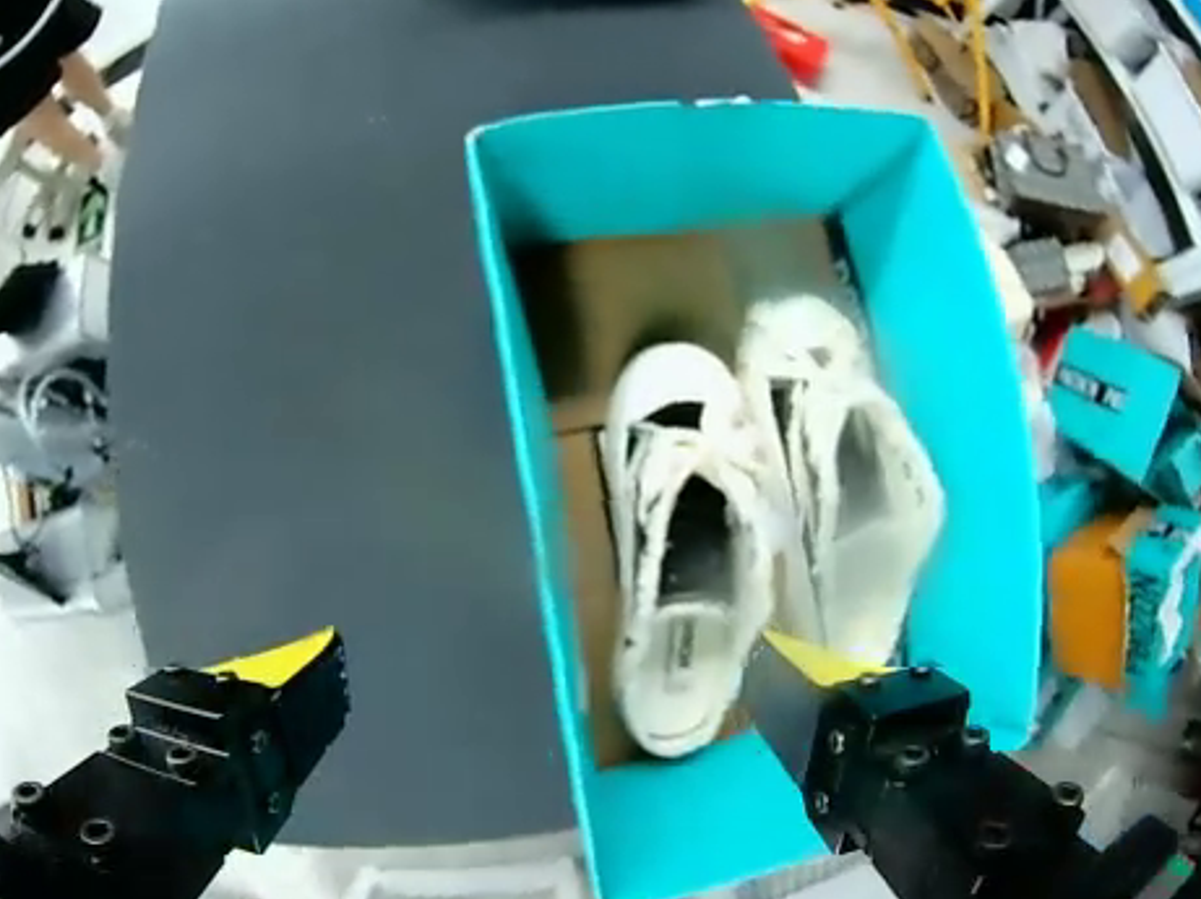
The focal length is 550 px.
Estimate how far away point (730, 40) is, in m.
0.412
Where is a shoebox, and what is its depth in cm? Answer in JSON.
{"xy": [642, 222], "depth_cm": 36.2}
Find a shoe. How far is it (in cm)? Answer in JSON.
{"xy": [683, 446], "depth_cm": 30.1}
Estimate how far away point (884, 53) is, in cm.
124.8
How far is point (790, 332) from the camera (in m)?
0.327
